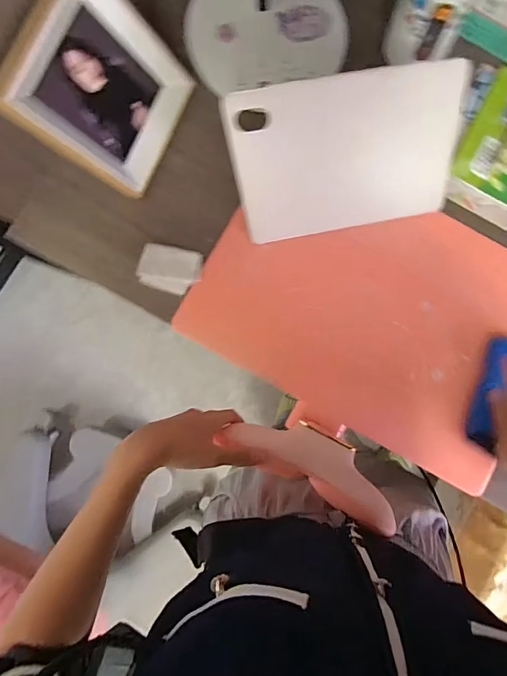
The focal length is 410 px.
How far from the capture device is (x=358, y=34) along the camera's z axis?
56.3cm

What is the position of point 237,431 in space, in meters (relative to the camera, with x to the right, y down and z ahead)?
(-0.012, 0.096, 0.442)

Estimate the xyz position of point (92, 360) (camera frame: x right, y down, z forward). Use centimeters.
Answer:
(-53.0, 7.0, 150.8)

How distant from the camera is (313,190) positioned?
491mm

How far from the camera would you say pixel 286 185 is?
48.3 centimetres

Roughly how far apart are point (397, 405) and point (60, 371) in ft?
4.081

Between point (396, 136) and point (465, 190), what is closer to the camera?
point (396, 136)

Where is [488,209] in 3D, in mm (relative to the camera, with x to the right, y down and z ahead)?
(333, -182, 522)

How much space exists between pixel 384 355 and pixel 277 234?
8.76 inches

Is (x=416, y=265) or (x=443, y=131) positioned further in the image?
(x=416, y=265)

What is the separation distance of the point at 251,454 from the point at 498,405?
331 millimetres

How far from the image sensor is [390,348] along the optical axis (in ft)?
1.808

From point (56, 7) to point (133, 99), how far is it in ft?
0.374

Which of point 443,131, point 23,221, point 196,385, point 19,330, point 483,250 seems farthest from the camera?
point 19,330

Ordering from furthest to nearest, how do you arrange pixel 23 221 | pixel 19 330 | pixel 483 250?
pixel 19 330
pixel 23 221
pixel 483 250

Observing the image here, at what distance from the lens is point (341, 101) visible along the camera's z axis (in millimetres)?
418

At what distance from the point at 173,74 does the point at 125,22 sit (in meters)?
0.075

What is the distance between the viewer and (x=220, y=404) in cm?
125.4

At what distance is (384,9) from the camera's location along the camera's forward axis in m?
0.508

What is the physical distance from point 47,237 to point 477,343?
59.8cm

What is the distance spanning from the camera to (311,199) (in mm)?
499

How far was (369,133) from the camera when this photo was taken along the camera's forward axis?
1.459ft
